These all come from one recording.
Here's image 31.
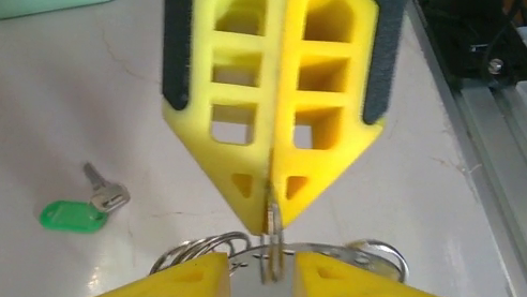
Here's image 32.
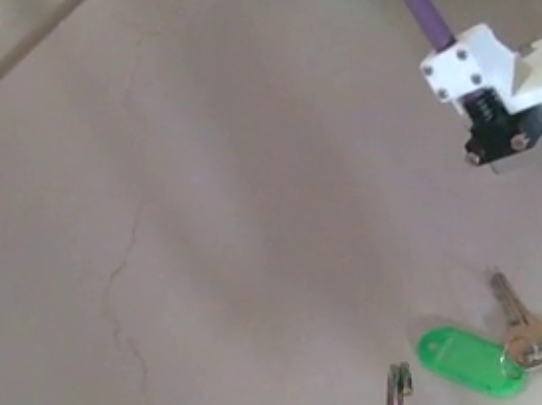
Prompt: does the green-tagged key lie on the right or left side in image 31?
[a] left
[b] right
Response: [a] left

